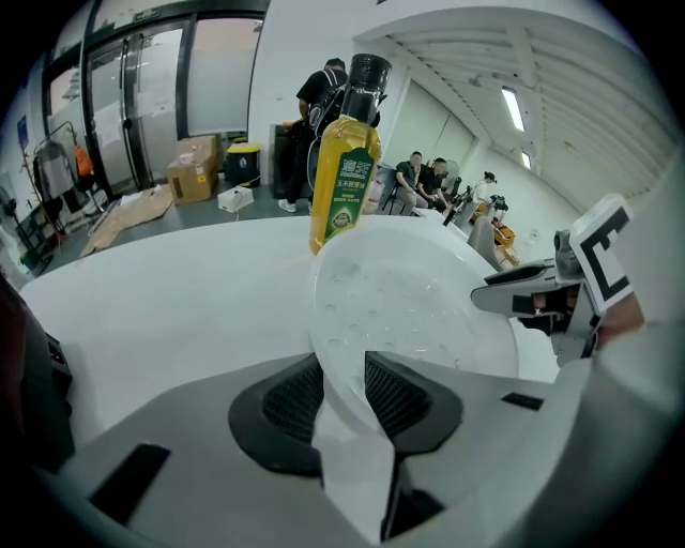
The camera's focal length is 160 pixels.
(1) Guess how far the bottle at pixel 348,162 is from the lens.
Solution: 0.121 m
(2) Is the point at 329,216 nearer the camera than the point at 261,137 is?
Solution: Yes
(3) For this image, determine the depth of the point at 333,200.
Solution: 0.146 m
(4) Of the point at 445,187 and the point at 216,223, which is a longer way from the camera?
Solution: The point at 445,187
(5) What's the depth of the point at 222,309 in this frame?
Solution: 0.128 m
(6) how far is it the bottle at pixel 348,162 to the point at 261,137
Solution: 2.637 m
